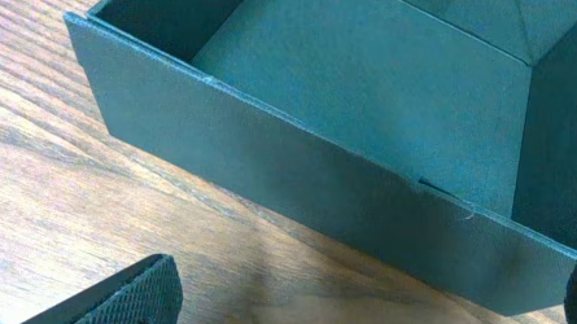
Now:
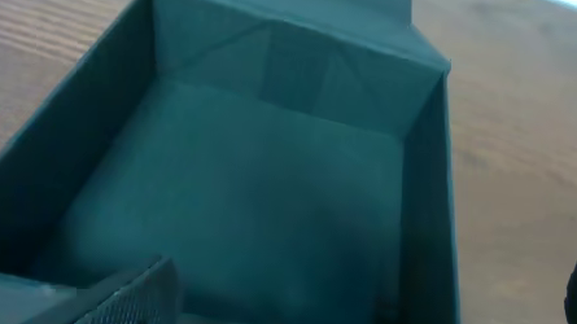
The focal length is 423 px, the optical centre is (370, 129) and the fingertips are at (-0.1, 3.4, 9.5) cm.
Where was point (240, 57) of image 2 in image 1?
out of view
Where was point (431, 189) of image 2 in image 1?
out of view
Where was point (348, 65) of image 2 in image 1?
out of view
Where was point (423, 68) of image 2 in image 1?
out of view
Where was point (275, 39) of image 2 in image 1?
out of view
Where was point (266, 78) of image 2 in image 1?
out of view
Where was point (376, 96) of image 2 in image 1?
[522, 6]
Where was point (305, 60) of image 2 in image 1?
out of view
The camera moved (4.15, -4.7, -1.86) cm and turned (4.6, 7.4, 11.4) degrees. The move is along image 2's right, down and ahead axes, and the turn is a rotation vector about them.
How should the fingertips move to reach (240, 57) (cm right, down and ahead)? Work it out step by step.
Same point in image 1: out of view, so can't triangulate
Estimated depth ≈ 28.4 cm
Right of the camera = (x - centre x) · depth / focal length = (240 - 370) · 28.4 / 423 = -8.7 cm
Down from the camera = (y - centre y) · depth / focal length = (57 - 129) · 28.4 / 423 = -4.8 cm
Offset = (right, down, depth) - fingertips = (-8.7, -4.8, 28.4) - (-0.1, 3.4, 9.5) = (-8.6, -8.2, 18.9) cm
Between the fingers? no
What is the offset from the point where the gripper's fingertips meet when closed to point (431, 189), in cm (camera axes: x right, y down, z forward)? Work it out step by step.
Same point in image 1: out of view, so can't triangulate
Estimated depth ≈ 24.2 cm
Right of the camera = (x - centre x) · depth / focal length = (431 - 370) · 24.2 / 423 = 3.5 cm
Down from the camera = (y - centre y) · depth / focal length = (189 - 129) · 24.2 / 423 = 3.4 cm
Offset = (right, down, depth) - fingertips = (3.5, 3.4, 24.2) - (-0.1, 3.4, 9.5) = (3.6, 0.0, 14.7) cm
Between the fingers? no
